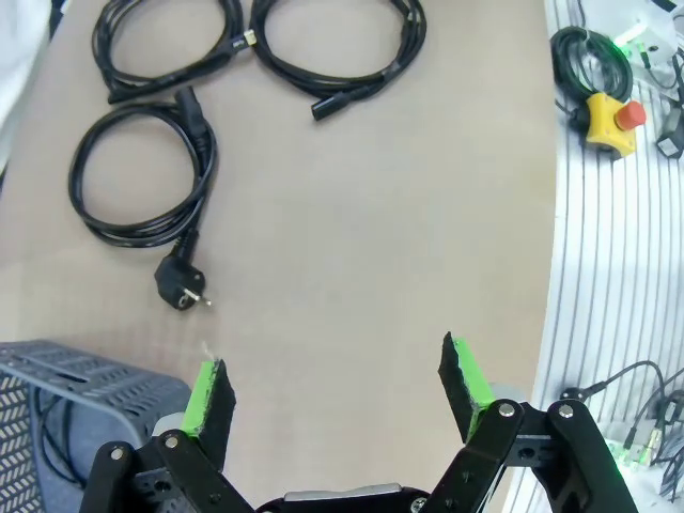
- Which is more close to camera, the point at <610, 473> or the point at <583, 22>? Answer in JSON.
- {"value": "point at <610, 473>"}
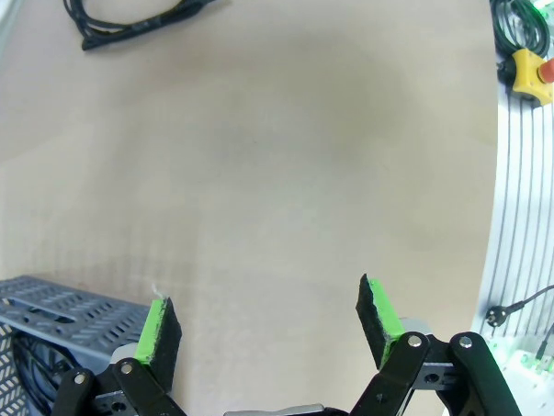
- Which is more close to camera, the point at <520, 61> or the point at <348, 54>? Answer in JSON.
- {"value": "point at <348, 54>"}
